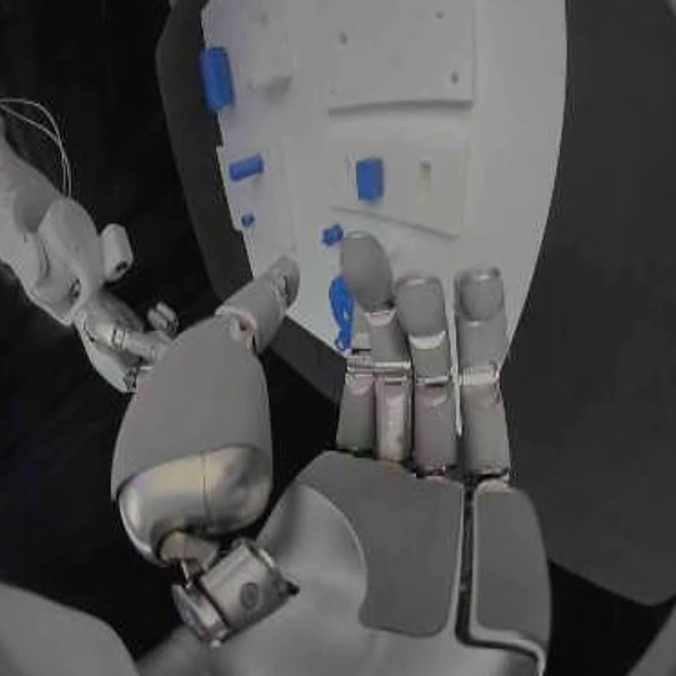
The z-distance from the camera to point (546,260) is 12.2 cm.
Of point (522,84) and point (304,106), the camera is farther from point (304,106).
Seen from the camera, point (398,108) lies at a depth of 13.0 cm.
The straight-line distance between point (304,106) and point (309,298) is 17.6 cm.
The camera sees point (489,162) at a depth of 11.4 cm.
